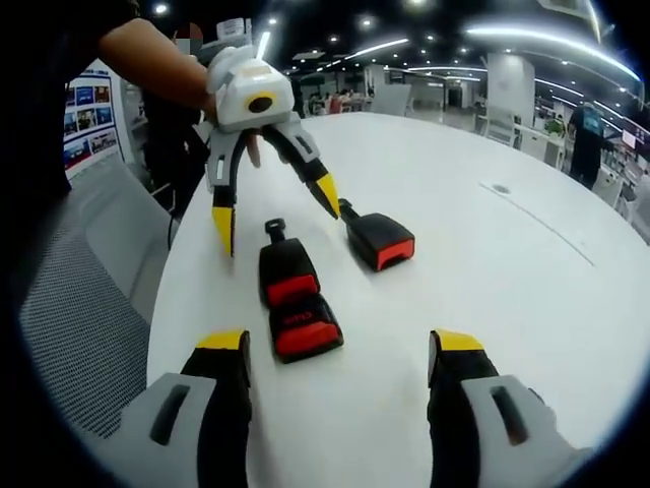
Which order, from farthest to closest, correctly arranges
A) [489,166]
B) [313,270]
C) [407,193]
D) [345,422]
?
1. [489,166]
2. [407,193]
3. [313,270]
4. [345,422]

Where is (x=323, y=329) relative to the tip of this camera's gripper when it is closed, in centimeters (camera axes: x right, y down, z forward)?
(-0.9, 0.1, 1.6)

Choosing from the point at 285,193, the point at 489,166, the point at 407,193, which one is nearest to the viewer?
the point at 407,193

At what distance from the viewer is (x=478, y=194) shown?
32.8cm

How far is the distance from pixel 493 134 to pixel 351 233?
2.539 meters

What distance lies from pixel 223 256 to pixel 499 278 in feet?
1.100

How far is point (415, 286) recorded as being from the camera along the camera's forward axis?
0.193 m

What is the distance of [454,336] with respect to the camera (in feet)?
0.291

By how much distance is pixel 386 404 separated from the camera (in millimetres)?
112

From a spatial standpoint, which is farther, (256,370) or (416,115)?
(416,115)

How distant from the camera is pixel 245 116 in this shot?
6.34 inches

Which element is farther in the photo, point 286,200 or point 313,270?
point 286,200

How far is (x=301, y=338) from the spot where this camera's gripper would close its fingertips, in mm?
28

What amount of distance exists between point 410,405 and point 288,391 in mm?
87

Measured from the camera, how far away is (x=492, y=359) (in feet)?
0.384

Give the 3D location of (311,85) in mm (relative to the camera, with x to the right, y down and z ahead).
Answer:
(-520, -4064, 4579)

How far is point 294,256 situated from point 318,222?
0.109 metres

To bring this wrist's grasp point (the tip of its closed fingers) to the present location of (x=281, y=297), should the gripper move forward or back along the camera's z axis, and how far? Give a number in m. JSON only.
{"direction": "forward", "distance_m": 0.048}

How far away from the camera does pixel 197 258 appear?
10.19 inches

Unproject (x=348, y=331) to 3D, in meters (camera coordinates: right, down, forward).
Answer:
(0.015, 0.074, 0.164)

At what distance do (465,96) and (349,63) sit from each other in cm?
294.3

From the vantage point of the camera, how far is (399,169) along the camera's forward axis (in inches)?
17.30

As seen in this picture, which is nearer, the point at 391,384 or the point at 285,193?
the point at 391,384

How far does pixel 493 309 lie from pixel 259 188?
450 millimetres

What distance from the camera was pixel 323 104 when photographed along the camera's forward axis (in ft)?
14.320

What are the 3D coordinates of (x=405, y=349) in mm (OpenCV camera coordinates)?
(58, 84, 145)

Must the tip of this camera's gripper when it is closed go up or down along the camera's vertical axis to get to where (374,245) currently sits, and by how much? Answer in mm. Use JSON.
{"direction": "up", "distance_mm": 57}
